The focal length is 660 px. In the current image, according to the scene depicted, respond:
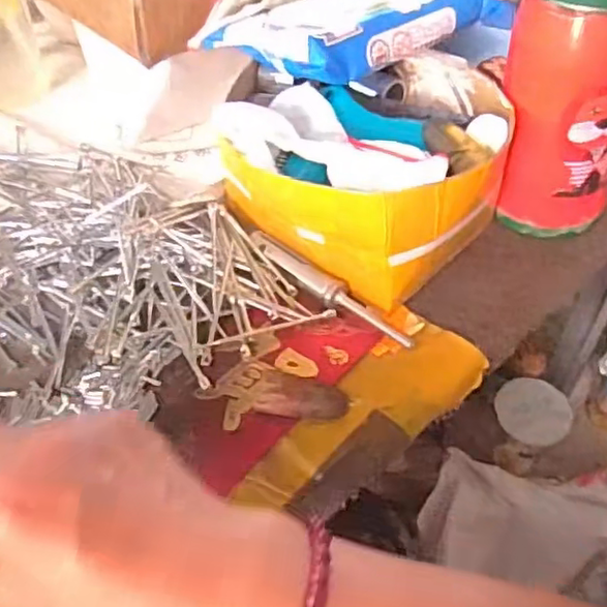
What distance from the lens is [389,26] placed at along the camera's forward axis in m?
0.40

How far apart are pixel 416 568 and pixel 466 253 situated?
23.5cm

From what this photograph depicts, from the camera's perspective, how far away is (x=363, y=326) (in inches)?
16.17

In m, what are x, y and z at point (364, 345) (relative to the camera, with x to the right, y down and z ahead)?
(0.038, 0.025, 0.404)

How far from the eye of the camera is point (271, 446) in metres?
0.37

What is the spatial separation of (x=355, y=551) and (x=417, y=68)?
305mm

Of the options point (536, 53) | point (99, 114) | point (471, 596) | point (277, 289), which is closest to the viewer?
point (471, 596)

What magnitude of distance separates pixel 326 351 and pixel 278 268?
6.9 centimetres

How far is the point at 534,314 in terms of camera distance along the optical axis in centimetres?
41.6

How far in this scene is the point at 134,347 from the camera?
1.362 feet

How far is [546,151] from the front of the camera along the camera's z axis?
1.316 feet

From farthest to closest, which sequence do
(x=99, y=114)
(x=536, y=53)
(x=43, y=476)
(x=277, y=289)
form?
1. (x=99, y=114)
2. (x=277, y=289)
3. (x=536, y=53)
4. (x=43, y=476)

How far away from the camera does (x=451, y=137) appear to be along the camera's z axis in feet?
1.23

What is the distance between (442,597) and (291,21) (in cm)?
32.9

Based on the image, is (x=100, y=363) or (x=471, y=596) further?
(x=100, y=363)

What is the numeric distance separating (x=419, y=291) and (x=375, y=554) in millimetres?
198

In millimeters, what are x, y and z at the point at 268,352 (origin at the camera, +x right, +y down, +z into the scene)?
(-21, 29, 405)

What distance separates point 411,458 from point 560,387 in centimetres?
25.4

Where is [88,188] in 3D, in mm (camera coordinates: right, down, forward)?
(-162, -87, 492)

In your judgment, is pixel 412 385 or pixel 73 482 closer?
pixel 73 482

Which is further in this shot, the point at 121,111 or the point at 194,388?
the point at 121,111

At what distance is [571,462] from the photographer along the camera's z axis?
36.71 inches

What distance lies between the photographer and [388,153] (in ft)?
1.23
